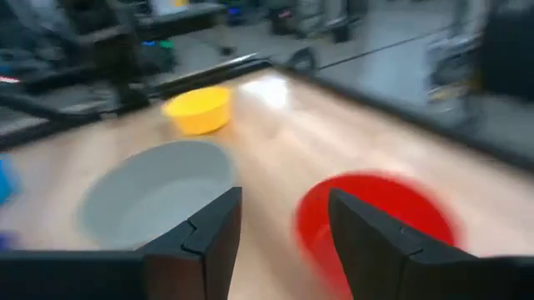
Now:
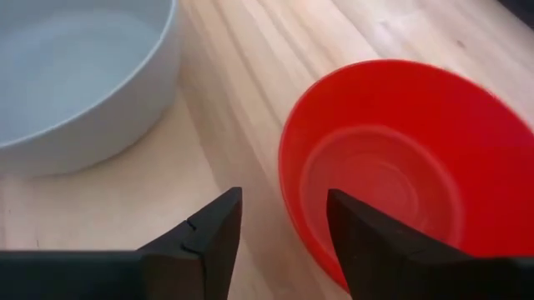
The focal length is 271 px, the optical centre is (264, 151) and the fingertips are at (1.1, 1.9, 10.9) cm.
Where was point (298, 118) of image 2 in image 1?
[303, 211]
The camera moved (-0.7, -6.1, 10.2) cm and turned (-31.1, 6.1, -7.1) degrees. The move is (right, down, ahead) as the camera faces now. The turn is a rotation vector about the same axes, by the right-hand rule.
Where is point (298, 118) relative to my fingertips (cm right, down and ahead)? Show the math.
Same point in image 1: (303, 211)
Lens distortion: small
Without the rotation = (303, 211) rotated by (31.1, -6.1, 7.1) degrees = (276, 63)
Disparity in y = 63 − 118 = -55 px
Pixels from centre = 63 − 151 = -88 px
Depth = (focal length × move down − pixels from centre × move ahead) ÷ disparity = (271 × (-6.1) − (-88) × 10.2) ÷ (-55) = (-1653.1 − (-897.6)) ÷ (-55) = -755.5 ÷ (-55) = 13.7 cm
Right of the camera = (x − centre x) × depth ÷ focal length = (298 − 264) × 13.7 ÷ 271 = 1.7 cm
Down from the camera = (y − centre y) × depth ÷ focal length = (118 − 151) × 13.7 ÷ 271 = -1.7 cm
Offset = (right, down, depth) − fingertips = (1.7, -1.7, 13.7) − (1.1, 1.9, 10.9) = (0.6, -3.6, 2.8) cm
Between the fingers? no
